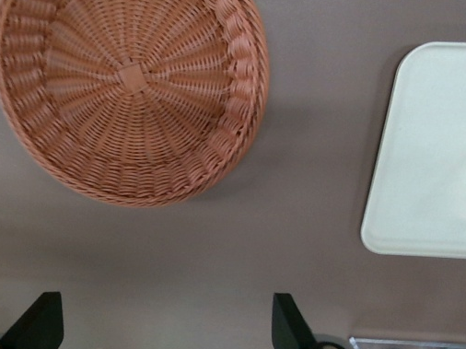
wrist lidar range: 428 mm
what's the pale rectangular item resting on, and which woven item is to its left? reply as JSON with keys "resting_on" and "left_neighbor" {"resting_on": "grey surface", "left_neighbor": "round wicker basket"}
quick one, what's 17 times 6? It's 102
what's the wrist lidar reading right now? 428 mm
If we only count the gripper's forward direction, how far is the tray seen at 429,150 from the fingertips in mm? 280 millimeters
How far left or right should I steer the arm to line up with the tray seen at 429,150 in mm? 298 millimeters right
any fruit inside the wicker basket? No, it's empty
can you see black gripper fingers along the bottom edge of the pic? Yes, two black gripper fingers show at the bottom edge.
